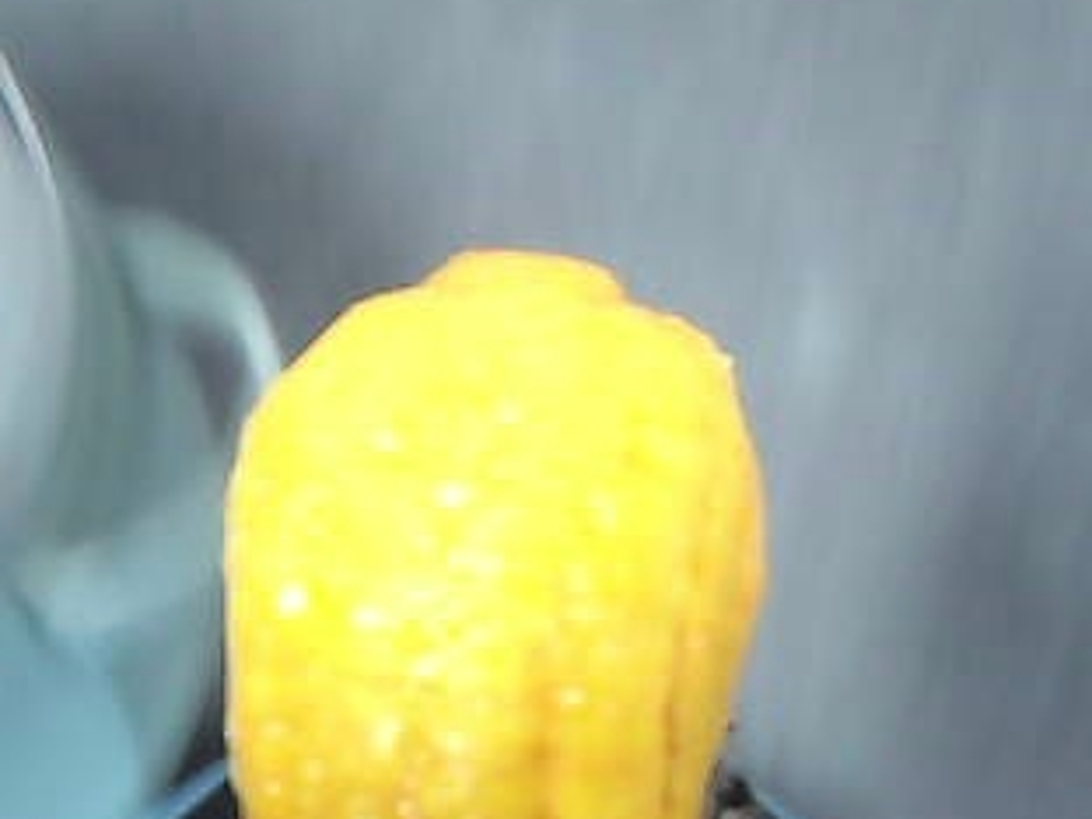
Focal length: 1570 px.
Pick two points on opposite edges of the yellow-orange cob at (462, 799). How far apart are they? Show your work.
Real span ≈ 3.3 cm
Edges: (236, 799), (708, 799)
Apparent span = 708 - 236 = 472 px
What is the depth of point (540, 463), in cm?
10.4
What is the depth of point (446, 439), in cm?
10.5
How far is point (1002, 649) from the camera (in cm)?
36.2
